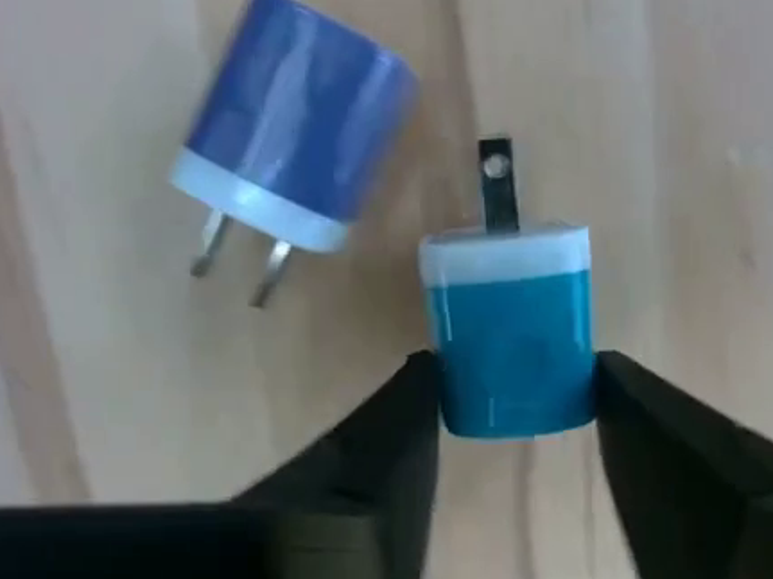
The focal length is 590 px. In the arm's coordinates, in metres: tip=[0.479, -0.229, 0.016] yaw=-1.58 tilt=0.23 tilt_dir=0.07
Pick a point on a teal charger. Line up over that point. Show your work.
Teal charger: pixel (506, 280)
Where the gripper would land: (530, 385)
Gap right in the picture ≈ -0.005 m
Gap up in the picture ≈ 0.021 m
Picture right, in the arm's axes = (cos(yaw), sin(yaw)) = (cos(-1.58), sin(-1.58)) = (-0.009, -1.000)
Picture up, in the arm's axes = (-sin(yaw), cos(yaw)) = (1.000, -0.009)
Move = gap right · picture right + gap up · picture up = -0.005 · (-0.009, -1.000) + 0.021 · (1.000, -0.009) = (0.021, 0.005) m
Target = tip + move = (0.479, -0.229) + (0.021, 0.005) = (0.500, -0.224) m
Length of the move = √(0.021² + 0.005²) = 0.022 m
Lined up before the move (within 0.02 m)? 0.022 ≥ 0.02, so no
